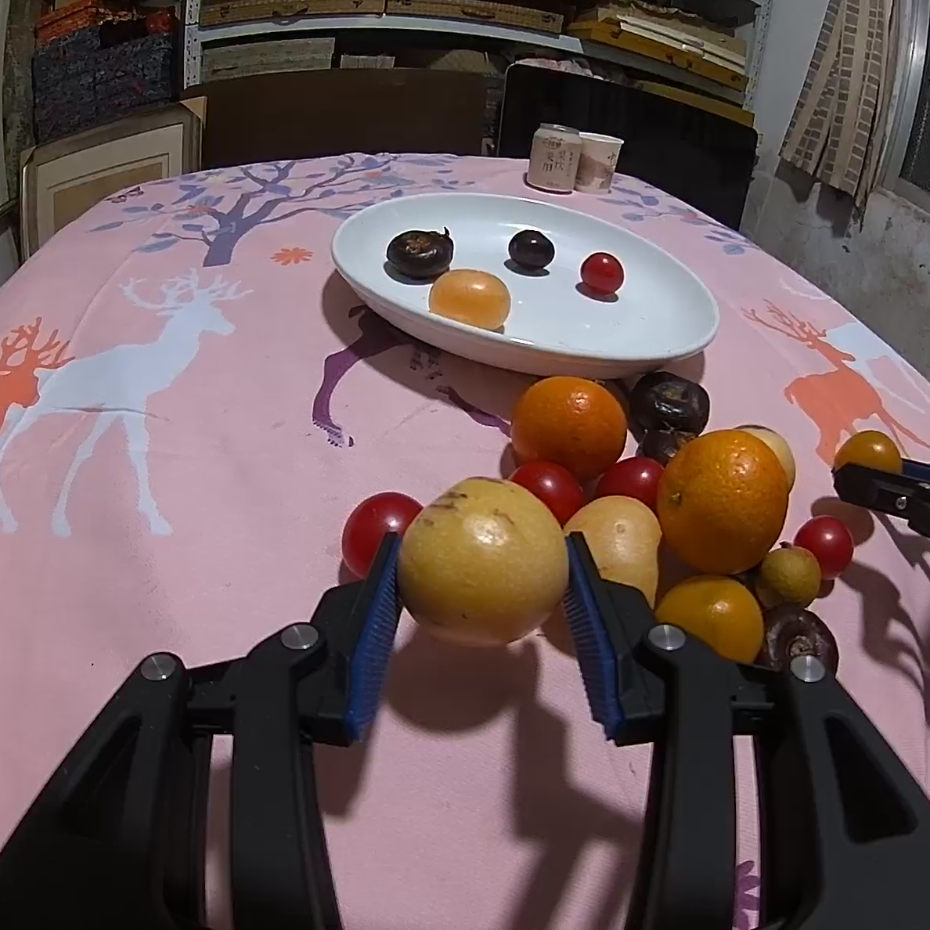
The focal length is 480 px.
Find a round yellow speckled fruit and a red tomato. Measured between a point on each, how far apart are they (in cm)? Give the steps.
Round yellow speckled fruit: pixel (481, 560), depth ~ 9.9 cm
Red tomato: pixel (391, 511), depth ~ 14.5 cm
Gap in the image plane ~ 2.8 cm
Depth gap = 14.5 - 9.9 = 4.6 cm
Total distance = sqrt(gap in the image plane**2 + depth gap**2) = sqrt(2.8**2 + 4.6**2) = 5.4 cm
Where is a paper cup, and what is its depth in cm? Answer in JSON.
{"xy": [599, 150], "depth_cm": 56.3}
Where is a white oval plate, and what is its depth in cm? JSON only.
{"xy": [665, 313], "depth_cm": 31.6}
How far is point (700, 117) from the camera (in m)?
1.273
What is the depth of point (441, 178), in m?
0.554
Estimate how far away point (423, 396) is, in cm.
22.8
